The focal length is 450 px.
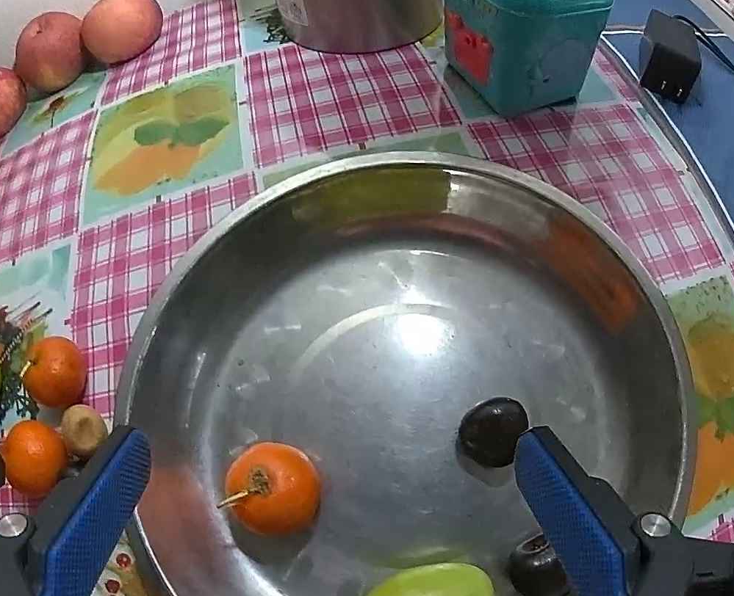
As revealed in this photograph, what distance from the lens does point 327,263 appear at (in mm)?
213

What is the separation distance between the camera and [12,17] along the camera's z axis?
0.276 meters

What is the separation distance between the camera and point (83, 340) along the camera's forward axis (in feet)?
0.700

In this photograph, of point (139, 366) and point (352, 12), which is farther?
point (352, 12)

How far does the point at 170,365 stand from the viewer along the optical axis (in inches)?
7.13

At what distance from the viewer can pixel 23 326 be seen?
222mm

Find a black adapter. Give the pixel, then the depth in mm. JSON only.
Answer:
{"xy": [671, 56], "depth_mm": 219}

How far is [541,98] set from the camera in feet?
0.773

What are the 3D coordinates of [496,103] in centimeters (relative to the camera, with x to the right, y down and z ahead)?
(7.8, -11.4, 24.0)

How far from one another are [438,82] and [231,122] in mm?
135

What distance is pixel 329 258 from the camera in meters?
0.213

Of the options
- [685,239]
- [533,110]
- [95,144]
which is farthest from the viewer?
[95,144]

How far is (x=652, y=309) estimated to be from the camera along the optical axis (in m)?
0.160

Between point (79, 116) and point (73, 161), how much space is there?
2.31 inches

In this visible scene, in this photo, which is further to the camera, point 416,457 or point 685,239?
point 685,239

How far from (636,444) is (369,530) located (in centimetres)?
11.8

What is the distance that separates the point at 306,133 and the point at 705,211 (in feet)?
0.811

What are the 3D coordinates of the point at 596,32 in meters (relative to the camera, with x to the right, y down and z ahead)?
(0.130, -0.145, 0.193)

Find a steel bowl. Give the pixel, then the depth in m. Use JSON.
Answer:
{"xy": [611, 255], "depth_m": 0.172}
